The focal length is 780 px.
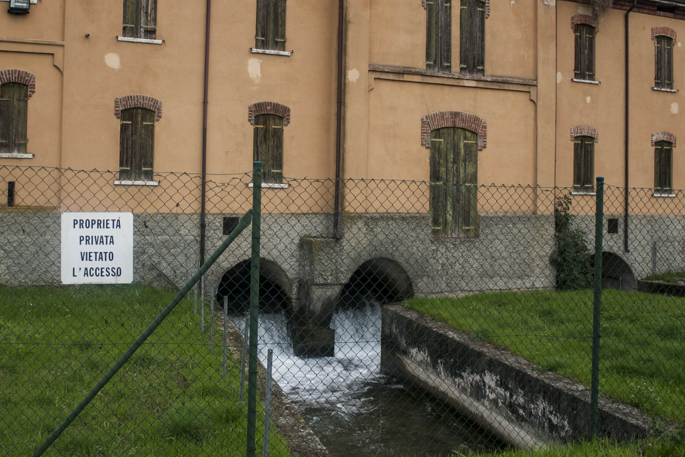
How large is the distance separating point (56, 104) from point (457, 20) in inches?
419

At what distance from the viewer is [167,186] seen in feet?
58.9

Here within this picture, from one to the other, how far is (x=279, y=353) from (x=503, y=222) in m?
7.45

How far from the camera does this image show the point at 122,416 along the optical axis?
8.92 meters

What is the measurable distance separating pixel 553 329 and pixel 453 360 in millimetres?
2119

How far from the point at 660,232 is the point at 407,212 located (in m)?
9.81

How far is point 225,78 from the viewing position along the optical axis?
60.3ft

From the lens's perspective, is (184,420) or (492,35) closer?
(184,420)

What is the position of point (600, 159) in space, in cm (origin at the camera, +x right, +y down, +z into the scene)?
(774, -213, 2412)

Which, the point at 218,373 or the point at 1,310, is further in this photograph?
the point at 1,310

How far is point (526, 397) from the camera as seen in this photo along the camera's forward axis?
1195 centimetres

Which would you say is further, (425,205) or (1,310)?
(425,205)

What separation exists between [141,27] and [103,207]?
431 cm

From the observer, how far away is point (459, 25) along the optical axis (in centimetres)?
2080

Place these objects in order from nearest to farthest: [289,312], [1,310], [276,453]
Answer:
[276,453], [1,310], [289,312]

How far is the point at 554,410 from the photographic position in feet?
37.0

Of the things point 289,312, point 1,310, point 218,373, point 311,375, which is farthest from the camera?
point 289,312

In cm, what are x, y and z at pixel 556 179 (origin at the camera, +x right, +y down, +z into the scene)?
(614, -144, 2306)

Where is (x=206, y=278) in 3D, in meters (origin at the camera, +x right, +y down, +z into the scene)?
(-3.04, 1.10, 17.32)

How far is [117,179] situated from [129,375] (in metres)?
7.69

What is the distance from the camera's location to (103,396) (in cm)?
961

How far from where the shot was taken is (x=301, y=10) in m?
19.2

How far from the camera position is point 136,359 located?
1138 cm
